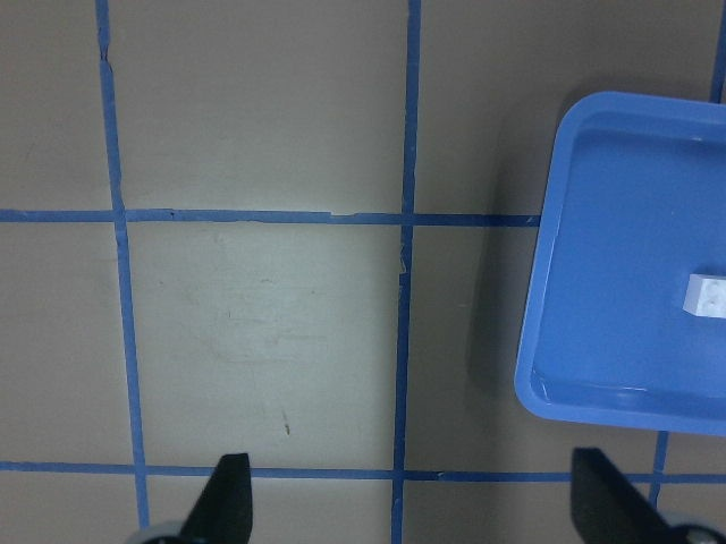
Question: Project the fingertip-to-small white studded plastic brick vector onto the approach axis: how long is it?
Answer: 282mm

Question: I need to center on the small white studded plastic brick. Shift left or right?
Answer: Right

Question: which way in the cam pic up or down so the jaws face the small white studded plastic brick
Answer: Up

